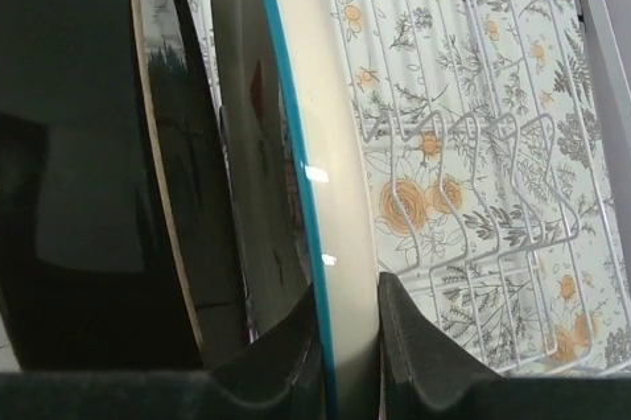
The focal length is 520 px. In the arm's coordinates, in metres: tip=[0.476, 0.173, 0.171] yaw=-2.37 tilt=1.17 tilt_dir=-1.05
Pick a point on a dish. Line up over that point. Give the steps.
Dish: at (90, 141)
Going straight down, the gripper lands at: (240, 306)
Error right in the picture ≈ -0.072 m
Error up in the picture ≈ 0.017 m
Picture right, in the arm's axes = (cos(yaw), sin(yaw)) = (cos(-2.37), sin(-2.37)) = (-0.717, -0.697)
Picture up, in the arm's axes = (-sin(yaw), cos(yaw)) = (0.697, -0.717)
Move = error right · picture right + error up · picture up = -0.072 · (-0.717, -0.697) + 0.017 · (0.697, -0.717) = (0.063, 0.038) m
New position = tip + move = (0.476, 0.173) + (0.063, 0.038) = (0.539, 0.211) m
Length of the move = √(0.063² + 0.038²) = 0.074 m
Lined up already (within 0.02 m)? 0.074 ≥ 0.02, so no
